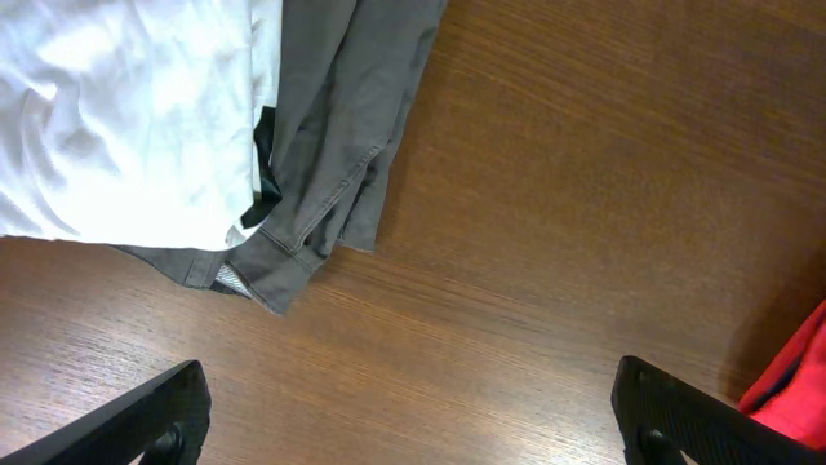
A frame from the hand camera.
What 3D move, in the hand's own frame, puts the fingertips on the white garment located at (129, 116) in centimeters?
left: 14.0 centimeters; up: 3.4 centimeters; forward: 13.8 centimeters

Sideways distance, fingertips to the plain grey garment located at (334, 142) in centimeters?
left: 4.7 centimeters

Suppose you drive the end effector forward by 10 centimeters. Would you still come up short of the plain grey garment located at (334, 142)?
yes

In camera terms, does the TCP go up or down to point at the plain grey garment located at (334, 142)?
up

